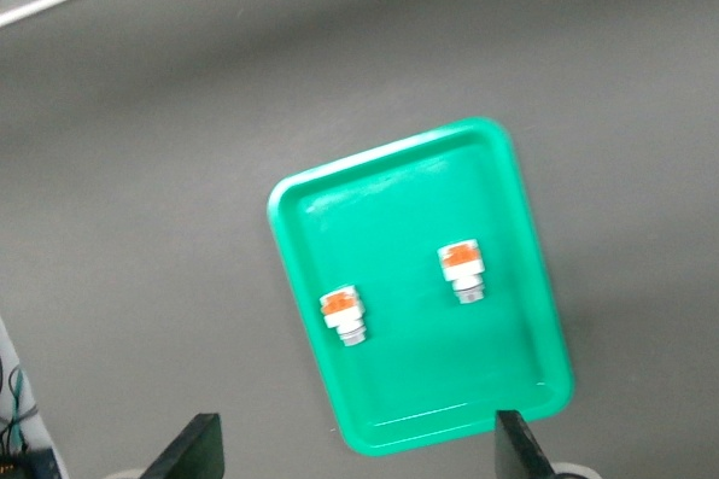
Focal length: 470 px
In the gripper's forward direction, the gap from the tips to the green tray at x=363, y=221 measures 36.9cm.
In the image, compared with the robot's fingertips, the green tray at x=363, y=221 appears higher.
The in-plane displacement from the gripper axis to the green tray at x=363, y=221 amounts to 2.0cm to the left and 8.0cm up.
